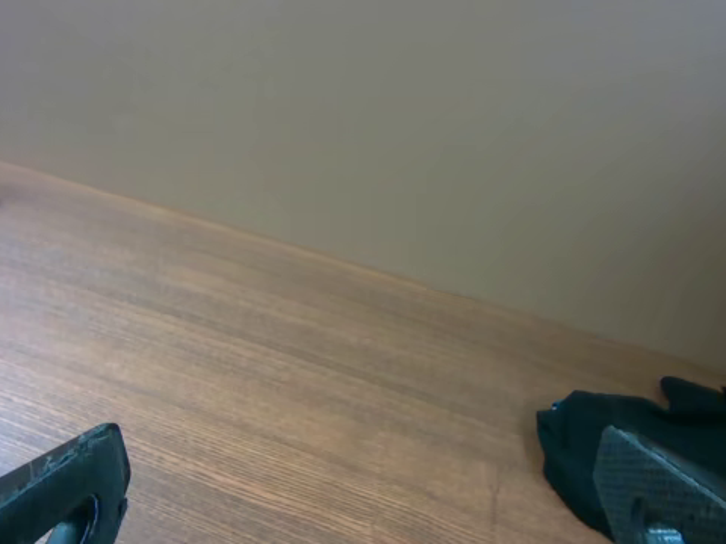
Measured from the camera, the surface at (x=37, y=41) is 616 millimeters away.
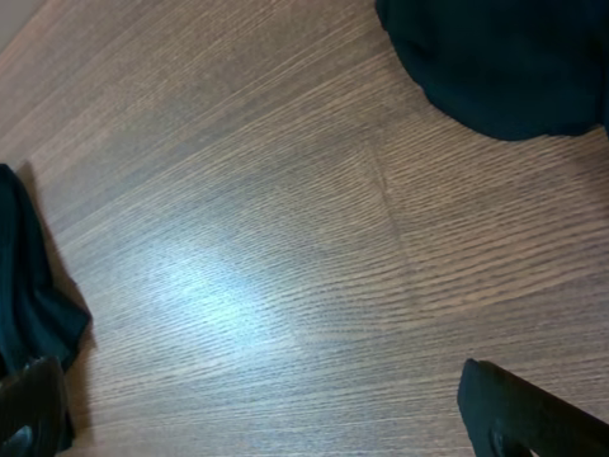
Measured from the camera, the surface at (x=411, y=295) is 217 millimeters away.
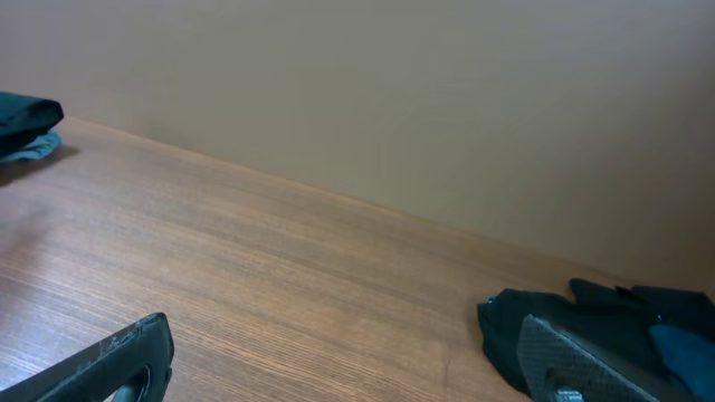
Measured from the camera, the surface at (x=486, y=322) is 384 millimeters away.
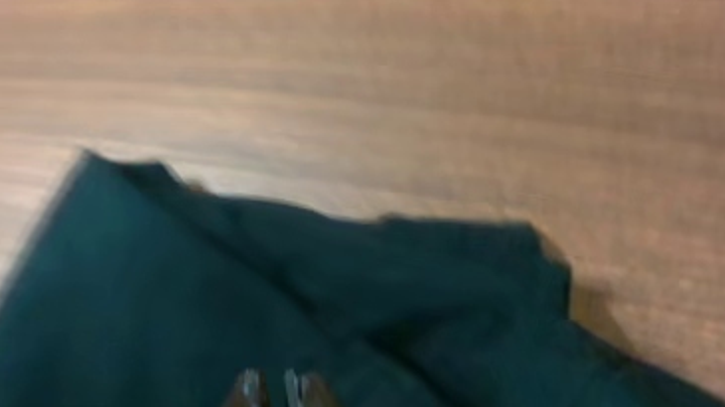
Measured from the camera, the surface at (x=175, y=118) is 325 millimeters away.
